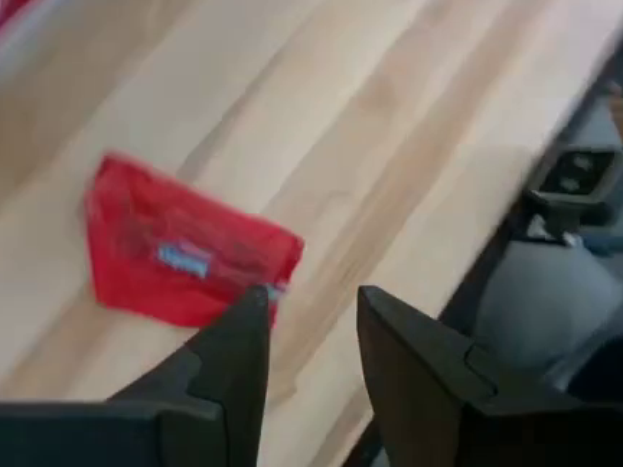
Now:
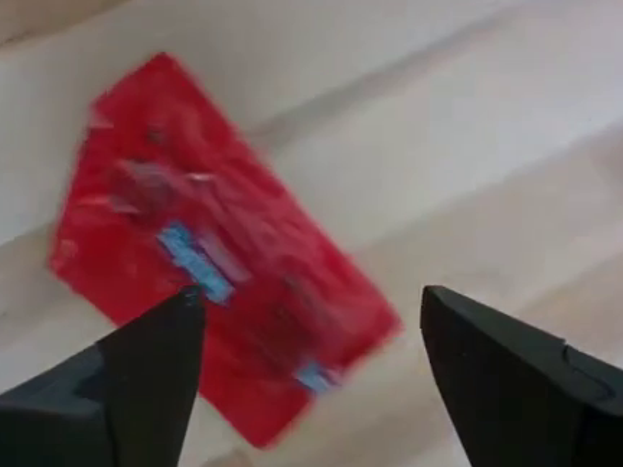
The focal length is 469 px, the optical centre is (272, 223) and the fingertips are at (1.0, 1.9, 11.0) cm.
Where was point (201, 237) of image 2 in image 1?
[179, 245]
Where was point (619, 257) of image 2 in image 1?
[396, 152]
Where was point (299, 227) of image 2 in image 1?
[227, 214]
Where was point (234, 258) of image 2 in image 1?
[202, 248]
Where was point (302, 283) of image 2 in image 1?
[244, 244]
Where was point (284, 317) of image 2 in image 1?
[243, 267]
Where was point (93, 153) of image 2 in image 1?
[97, 228]
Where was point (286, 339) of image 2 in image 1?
[249, 278]
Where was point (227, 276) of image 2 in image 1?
[202, 258]
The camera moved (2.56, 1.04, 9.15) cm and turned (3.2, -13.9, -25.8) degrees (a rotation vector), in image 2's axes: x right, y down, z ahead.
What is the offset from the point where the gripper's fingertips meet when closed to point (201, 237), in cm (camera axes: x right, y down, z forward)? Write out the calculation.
In image 1: (179, 245)
Lens distortion: small
Without the rotation = (179, 245) rotated by (-3.2, 13.9, 25.8) degrees = (284, 253)
Disparity in x = 284 - 201 = 83 px
Pixels from centre = 284 - 272 = 12 px
Depth = (focal length * move right - pixels from centre * move ahead) / disparity = (469 * 2.56 - 12 * 9.15) / 83 = (1200.64 - 109.8) / 83 = 1090.84 / 83 = 13.1 cm
Right of the camera = (x - centre x) * depth / focal length = (201 - 272) * 13.1 / 469 = -2.0 cm
Down from the camera = (y - centre y) * depth / focal length = (237 - 223) * 13.1 / 469 = 0.4 cm
From the fingertips = (right, down, depth) - fingertips = (-2.0, 0.4, 13.1) - (1.0, 1.9, 11.0) = (-3.0, -1.5, 2.1) cm
Would closing now pinch that exact spot? no
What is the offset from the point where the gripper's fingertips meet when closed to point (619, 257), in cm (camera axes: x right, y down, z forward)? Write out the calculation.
In image 1: (396, 152)
Lens distortion: small
Without the rotation = (396, 152) rotated by (-3.2, 13.9, 25.8) degrees = (540, 266)
Disparity in x = 540 - 619 = -79 px
Pixels from centre = 540 - 272 = 268 px
Depth = (focal length * move right - pixels from centre * move ahead) / disparity = (469 * 2.56 - 268 * 9.15) / (-79) = (1200.64 - 2452.2) / (-79) = -1251.56 / (-79) = 15.8 cm
Right of the camera = (x - centre x) * depth / focal length = (619 - 272) * 15.8 / 469 = 11.7 cm
Down from the camera = (y - centre y) * depth / focal length = (257 - 223) * 15.8 / 469 = 1.1 cm
From the fingertips = (right, down, depth) - fingertips = (11.7, 1.1, 15.8) - (1.0, 1.9, 11.0) = (10.7, -0.8, 4.8) cm
Would closing now pinch that exact spot? no
